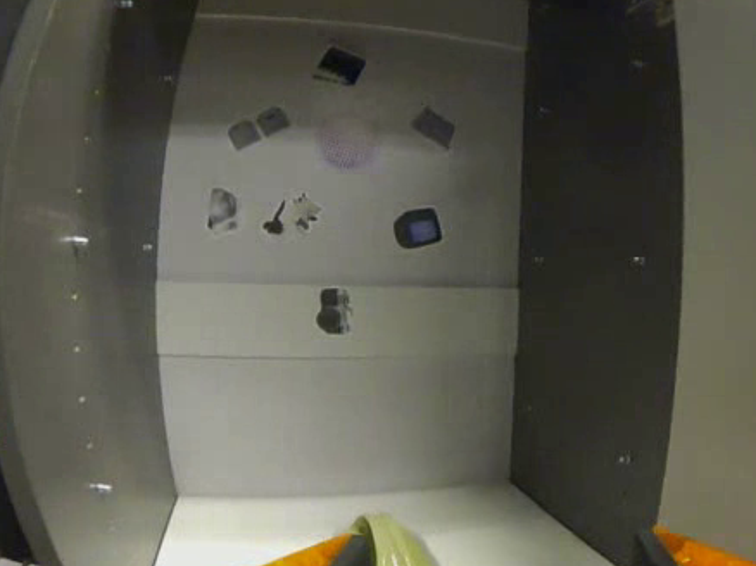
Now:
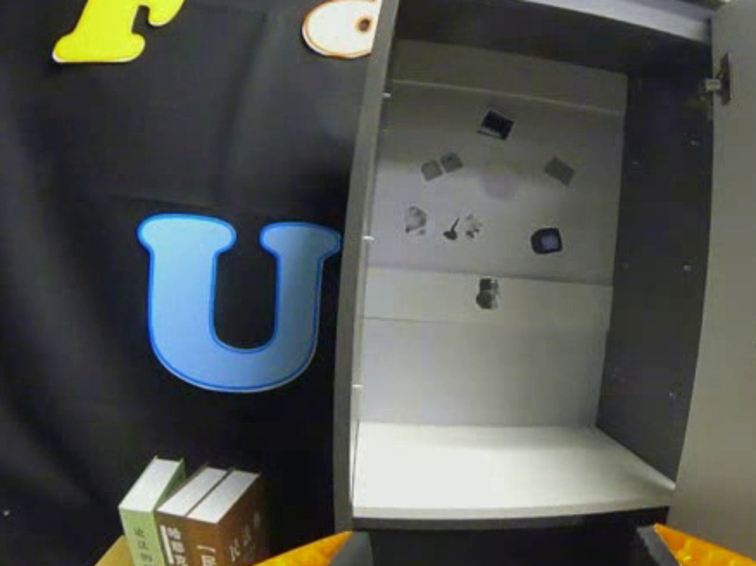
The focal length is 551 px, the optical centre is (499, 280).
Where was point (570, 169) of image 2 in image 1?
[449, 124]
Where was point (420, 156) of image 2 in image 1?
[227, 114]
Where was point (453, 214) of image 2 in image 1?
[276, 197]
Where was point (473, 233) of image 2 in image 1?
[307, 223]
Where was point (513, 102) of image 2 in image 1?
[365, 35]
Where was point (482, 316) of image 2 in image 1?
[329, 344]
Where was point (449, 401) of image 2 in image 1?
[290, 464]
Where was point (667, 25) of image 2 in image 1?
out of view
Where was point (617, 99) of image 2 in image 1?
[515, 29]
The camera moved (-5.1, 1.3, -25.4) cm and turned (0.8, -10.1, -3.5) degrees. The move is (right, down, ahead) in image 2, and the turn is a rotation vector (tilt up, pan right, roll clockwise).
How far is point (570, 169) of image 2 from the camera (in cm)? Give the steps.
Match in image 1: (449, 124)
Lens distortion: too large to triangulate
Estimated depth ~ 79.6 cm
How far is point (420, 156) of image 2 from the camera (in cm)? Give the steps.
Match in image 1: (227, 114)
Lens distortion: too large to triangulate
Estimated depth ~ 74.5 cm
